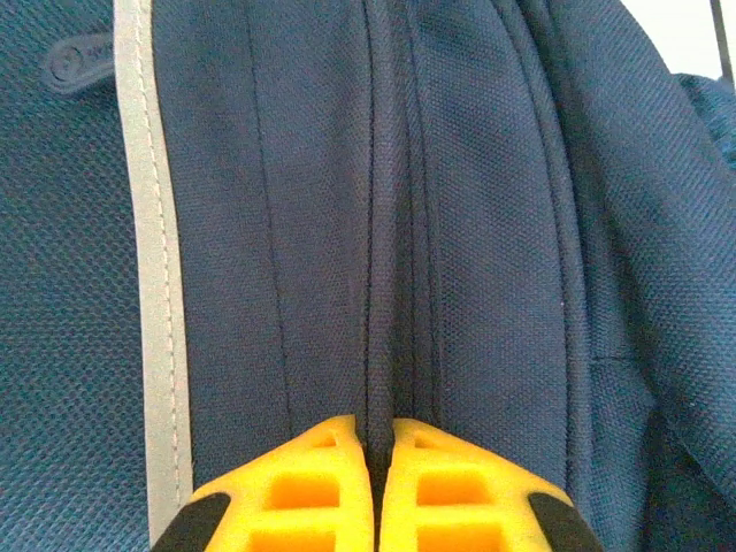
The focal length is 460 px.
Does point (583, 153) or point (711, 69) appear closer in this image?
point (583, 153)

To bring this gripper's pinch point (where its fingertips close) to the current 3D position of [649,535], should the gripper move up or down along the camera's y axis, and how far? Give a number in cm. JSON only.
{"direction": "down", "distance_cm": 2.5}

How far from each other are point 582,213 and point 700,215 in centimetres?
2.2

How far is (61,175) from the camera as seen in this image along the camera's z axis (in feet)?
0.349

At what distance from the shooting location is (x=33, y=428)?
0.321ft

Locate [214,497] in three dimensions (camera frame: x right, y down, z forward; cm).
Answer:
(-2.1, 3.0, 6.3)

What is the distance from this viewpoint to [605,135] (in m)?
0.093

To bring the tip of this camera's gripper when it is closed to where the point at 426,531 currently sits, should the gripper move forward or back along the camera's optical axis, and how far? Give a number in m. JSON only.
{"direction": "back", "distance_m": 0.037}

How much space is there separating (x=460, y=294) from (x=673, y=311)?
41mm

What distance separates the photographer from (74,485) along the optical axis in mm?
97

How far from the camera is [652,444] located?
10.3 centimetres

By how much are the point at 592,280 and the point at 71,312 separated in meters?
0.118

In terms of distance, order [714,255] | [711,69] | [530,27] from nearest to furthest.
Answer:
[714,255]
[530,27]
[711,69]

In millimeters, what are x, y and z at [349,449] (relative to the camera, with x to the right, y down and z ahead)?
(-3, 29, 77)

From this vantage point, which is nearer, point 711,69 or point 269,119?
point 269,119

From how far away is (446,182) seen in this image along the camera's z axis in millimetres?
99

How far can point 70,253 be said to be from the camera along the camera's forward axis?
0.343ft

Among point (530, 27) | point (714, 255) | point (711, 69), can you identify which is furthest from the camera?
point (711, 69)

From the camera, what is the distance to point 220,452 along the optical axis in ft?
0.330

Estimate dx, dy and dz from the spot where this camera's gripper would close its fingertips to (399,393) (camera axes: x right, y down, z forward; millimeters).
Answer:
(6, -10, 4)

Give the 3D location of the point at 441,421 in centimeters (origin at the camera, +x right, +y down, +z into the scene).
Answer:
(1.6, 3.1, 9.8)

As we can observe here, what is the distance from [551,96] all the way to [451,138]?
0.026 meters

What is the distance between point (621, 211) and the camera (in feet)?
0.306

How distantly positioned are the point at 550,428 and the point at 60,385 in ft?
0.355

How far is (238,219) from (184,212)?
0.49 inches

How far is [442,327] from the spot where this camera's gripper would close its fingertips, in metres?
0.028

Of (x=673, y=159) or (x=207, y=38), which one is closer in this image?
(x=673, y=159)
